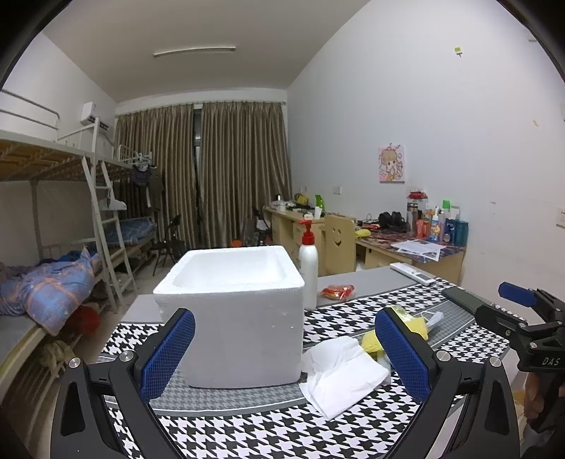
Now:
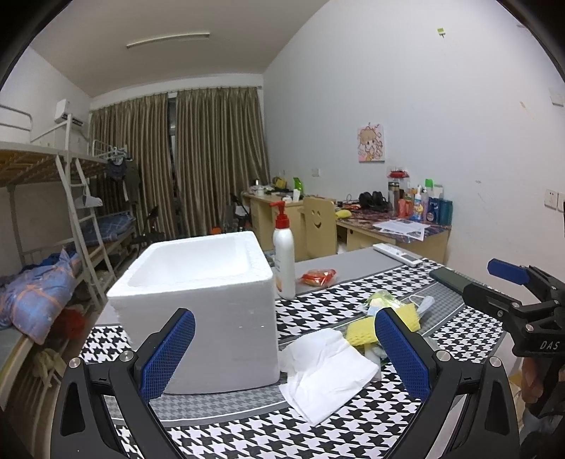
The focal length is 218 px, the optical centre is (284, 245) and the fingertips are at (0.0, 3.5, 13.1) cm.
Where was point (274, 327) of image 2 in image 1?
[301, 330]
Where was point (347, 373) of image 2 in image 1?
[360, 375]
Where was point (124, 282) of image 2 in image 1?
[168, 282]
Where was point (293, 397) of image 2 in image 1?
[312, 394]
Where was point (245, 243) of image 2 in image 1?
[276, 255]
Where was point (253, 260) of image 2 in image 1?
[285, 270]
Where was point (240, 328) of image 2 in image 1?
[272, 328]
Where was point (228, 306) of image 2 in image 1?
[264, 308]
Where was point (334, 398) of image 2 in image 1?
[348, 397]
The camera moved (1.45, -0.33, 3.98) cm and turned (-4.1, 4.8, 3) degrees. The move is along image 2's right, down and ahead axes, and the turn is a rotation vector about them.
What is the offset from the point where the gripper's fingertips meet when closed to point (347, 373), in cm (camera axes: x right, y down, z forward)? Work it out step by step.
Same point in image 1: (360, 375)
Lens distortion: too large to triangulate
Depth by eye ≈ 23.4 cm
Right of the camera ≈ 7.9 cm
Down from the camera ≈ 16.2 cm
From the fingertips = (right, down, depth) - fingertips = (7.9, 16.2, 23.4) - (0.0, 3.5, 13.1) = (7.9, 12.7, 10.3) cm
Between the fingers? no
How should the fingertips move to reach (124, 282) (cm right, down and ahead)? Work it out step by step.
Same point in image 1: (168, 282)
Lens distortion: too large to triangulate
Depth by eye ≈ 18.4 cm
Right of the camera ≈ -17.1 cm
Down from the camera ≈ 3.9 cm
From the fingertips = (right, down, depth) - fingertips = (-17.1, 3.9, 18.4) - (0.0, 3.5, 13.1) = (-17.1, 0.4, 5.3) cm
Between the fingers? no
